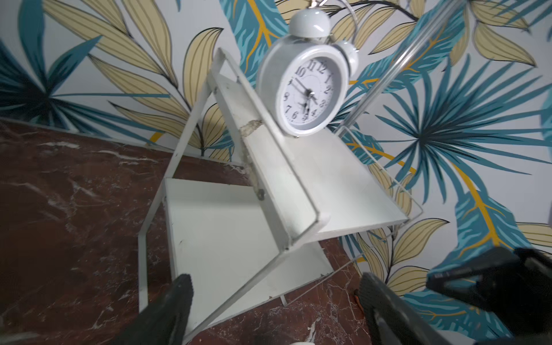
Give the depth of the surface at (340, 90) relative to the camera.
19.9 cm.

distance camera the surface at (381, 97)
79.5 cm.

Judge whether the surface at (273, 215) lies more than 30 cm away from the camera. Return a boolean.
False

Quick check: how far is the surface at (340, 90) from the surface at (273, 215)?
14.7 cm.

